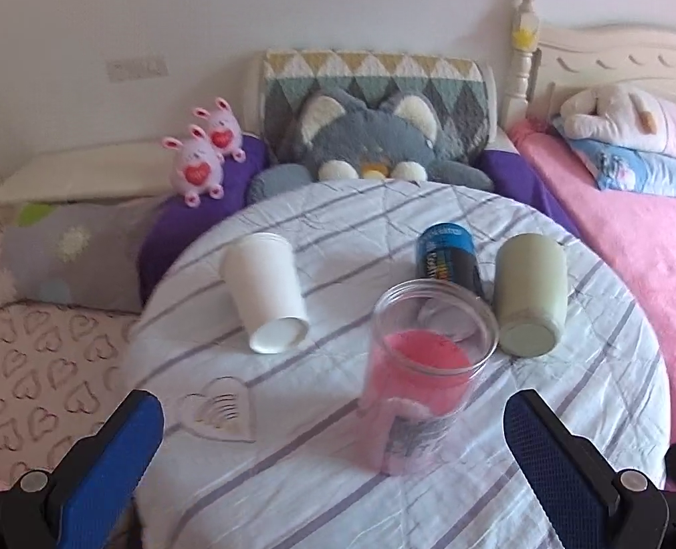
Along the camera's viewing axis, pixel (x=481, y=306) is 22.5 cm out.
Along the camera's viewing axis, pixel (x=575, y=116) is 104.2 cm out.
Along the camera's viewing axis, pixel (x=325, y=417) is 30.7 cm out.
